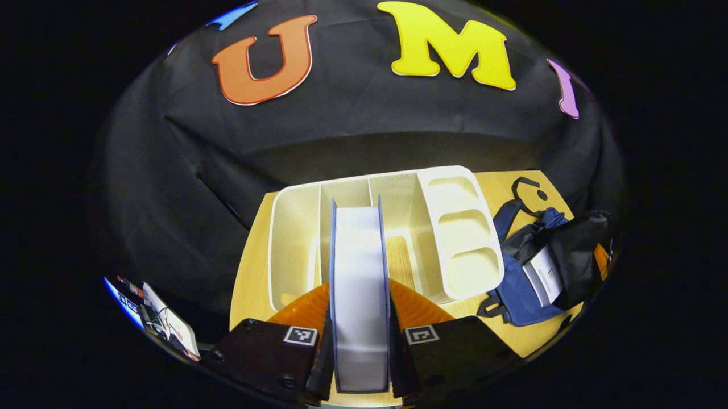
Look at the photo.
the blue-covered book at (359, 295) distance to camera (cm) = 10.5
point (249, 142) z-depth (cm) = 41.2
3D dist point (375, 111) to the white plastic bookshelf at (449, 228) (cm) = 33.0
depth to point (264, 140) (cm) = 41.5
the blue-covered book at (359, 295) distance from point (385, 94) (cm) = 42.7
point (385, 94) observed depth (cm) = 33.2
